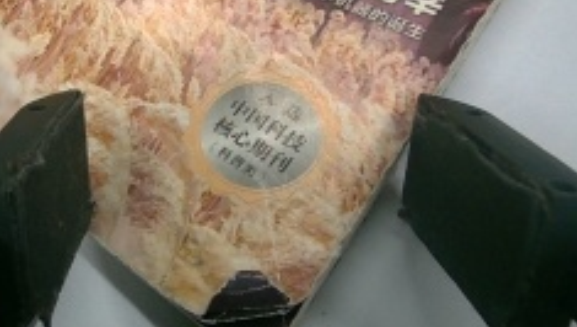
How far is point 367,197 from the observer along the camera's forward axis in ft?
0.340

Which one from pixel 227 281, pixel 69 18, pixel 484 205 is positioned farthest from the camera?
pixel 69 18

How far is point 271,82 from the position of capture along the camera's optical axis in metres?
0.114

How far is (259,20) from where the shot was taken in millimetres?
120

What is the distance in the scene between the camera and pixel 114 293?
0.103m

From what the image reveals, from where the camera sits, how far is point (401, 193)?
0.115 metres

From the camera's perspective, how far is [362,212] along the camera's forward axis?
0.105 m

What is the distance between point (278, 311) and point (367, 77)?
50 mm

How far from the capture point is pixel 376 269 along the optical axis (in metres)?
0.109

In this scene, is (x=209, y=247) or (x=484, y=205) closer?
(x=484, y=205)

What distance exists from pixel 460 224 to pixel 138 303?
0.197 ft

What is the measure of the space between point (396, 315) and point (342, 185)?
26mm

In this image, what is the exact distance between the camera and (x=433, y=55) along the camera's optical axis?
115 mm

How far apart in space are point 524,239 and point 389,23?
0.062 meters

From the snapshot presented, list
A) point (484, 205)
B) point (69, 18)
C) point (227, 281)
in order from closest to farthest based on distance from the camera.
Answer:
point (484, 205) < point (227, 281) < point (69, 18)

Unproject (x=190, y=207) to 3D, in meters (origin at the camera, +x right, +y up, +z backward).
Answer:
(-0.020, -0.009, -0.105)

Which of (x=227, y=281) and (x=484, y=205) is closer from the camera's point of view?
(x=484, y=205)

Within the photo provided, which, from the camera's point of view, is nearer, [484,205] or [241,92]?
[484,205]

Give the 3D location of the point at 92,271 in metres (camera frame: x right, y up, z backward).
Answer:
(-0.039, -0.022, -0.104)

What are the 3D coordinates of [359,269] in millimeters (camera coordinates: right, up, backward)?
(13, -20, -109)

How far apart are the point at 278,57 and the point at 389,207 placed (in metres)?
0.039

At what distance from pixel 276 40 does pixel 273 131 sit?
0.071ft

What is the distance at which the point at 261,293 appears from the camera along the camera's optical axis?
9.9 centimetres
